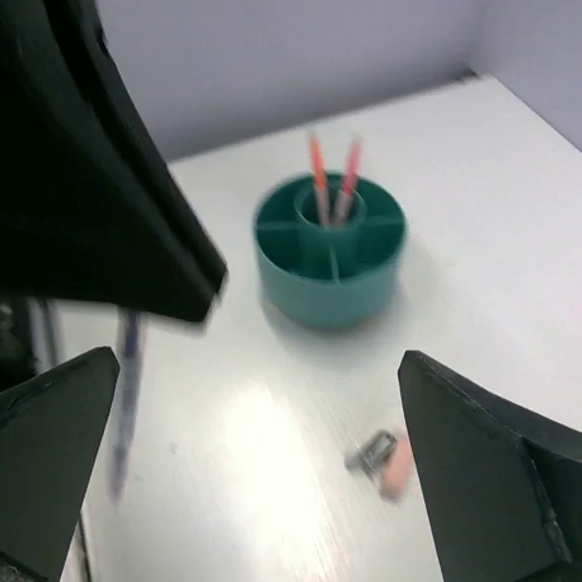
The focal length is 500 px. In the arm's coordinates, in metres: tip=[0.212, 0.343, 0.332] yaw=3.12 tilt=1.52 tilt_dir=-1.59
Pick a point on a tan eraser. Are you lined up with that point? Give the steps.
Tan eraser: pixel (397, 473)
Going straight down, the gripper lands at: (287, 557)
Gap right in the image ≈ 0.096 m
Gap up in the image ≈ 0.064 m
Image right, in the arm's axes = (cos(yaw), sin(yaw)) = (cos(3.12), sin(3.12)) = (-1.000, 0.022)
Image up, in the arm's axes = (-sin(yaw), cos(yaw)) = (-0.022, -1.000)
Move = gap right · image right + gap up · image up = 0.096 · (-1.000, 0.022) + 0.064 · (-0.022, -1.000) = (-0.097, -0.062) m
Target = tip + move = (0.212, 0.343) + (-0.097, -0.062) = (0.115, 0.281) m
Distance to move = √((-0.097)² + (-0.062)²) = 0.115 m
Lined up (within 0.02 m)? 0.115 ≥ 0.02, so no
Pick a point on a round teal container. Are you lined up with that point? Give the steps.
Round teal container: pixel (346, 287)
Going straight down, the gripper lands at: (287, 557)
Gap right in the image ≈ 0.059 m
Gap up in the image ≈ 0.205 m
Image right, in the arm's axes = (cos(yaw), sin(yaw)) = (cos(3.12), sin(3.12)) = (-1.000, 0.022)
Image up, in the arm's axes = (-sin(yaw), cos(yaw)) = (-0.022, -1.000)
Move = gap right · image right + gap up · image up = 0.059 · (-1.000, 0.022) + 0.205 · (-0.022, -1.000) = (-0.064, -0.204) m
Target = tip + move = (0.212, 0.343) + (-0.064, -0.204) = (0.148, 0.139) m
Distance to move = √((-0.064)² + (-0.204)²) = 0.214 m
Lined up (within 0.02 m)? 0.214 ≥ 0.02, so no
